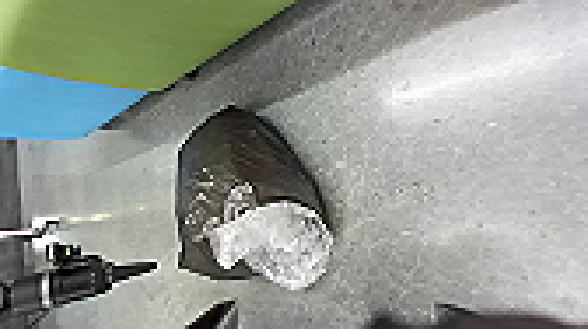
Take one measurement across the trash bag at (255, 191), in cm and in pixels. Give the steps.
True size ≈ 32.7 cm
Opposite edges: (250, 275), (261, 121)
Size in pixels = √((261 - 250)² + (275 - 121)²) = 154 px
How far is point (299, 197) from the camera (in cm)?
53.5
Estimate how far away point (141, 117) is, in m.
1.111
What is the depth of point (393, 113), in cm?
54.8
